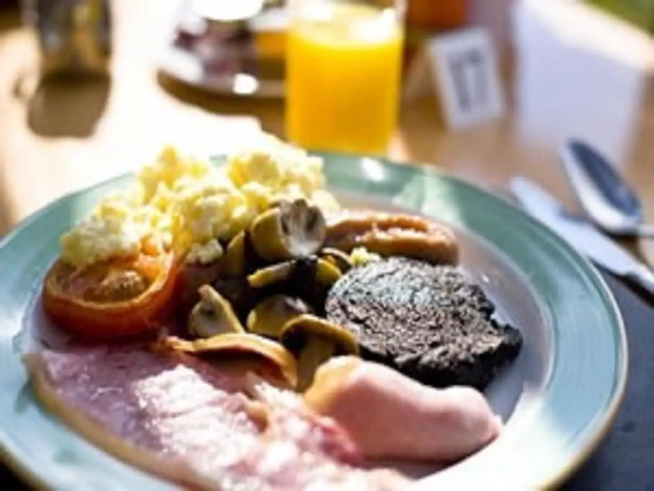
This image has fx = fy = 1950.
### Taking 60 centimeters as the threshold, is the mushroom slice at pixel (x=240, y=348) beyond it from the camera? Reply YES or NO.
YES

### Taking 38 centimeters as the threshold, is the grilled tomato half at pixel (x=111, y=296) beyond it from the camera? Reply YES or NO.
YES

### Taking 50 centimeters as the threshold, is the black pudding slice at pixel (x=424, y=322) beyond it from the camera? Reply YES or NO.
YES

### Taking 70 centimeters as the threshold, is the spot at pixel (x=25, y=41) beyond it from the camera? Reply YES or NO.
YES

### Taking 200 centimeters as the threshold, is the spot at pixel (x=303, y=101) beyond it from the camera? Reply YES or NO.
NO

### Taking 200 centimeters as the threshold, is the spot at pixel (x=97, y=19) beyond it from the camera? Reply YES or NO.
NO

